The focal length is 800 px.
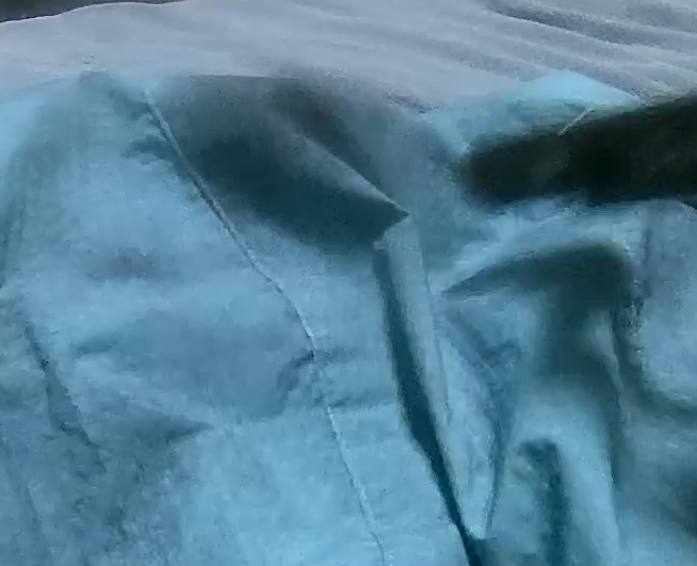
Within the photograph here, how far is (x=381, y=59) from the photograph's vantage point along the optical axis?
617 mm

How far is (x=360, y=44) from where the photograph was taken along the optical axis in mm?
674

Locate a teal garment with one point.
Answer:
(198, 431)

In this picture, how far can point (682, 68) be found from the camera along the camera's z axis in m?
0.62

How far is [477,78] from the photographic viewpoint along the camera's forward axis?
1.902ft

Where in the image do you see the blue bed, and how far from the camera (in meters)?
(390, 36), 0.697 meters

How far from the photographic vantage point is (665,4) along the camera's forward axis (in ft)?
2.54
